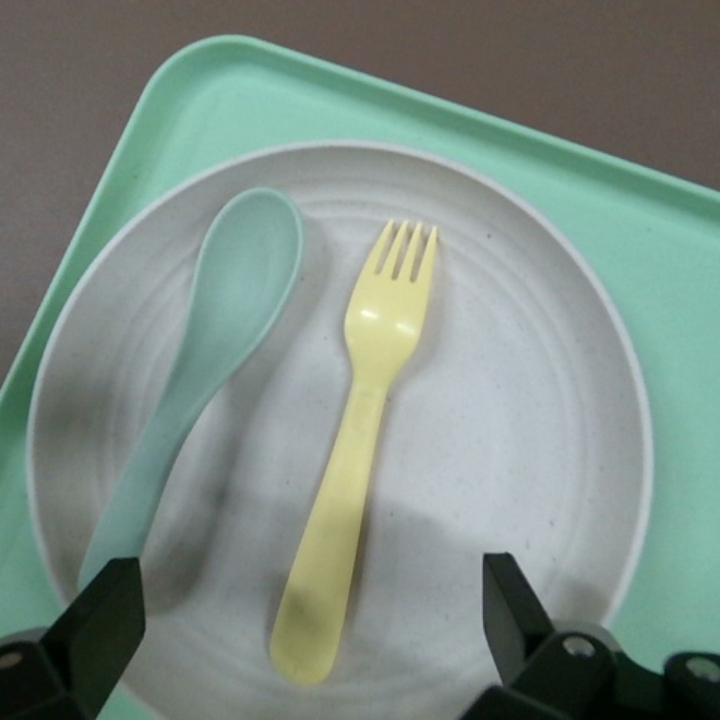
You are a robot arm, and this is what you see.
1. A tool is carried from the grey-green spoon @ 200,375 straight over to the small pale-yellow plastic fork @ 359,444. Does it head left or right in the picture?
right
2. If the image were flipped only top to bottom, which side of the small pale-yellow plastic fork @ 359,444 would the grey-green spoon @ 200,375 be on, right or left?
left
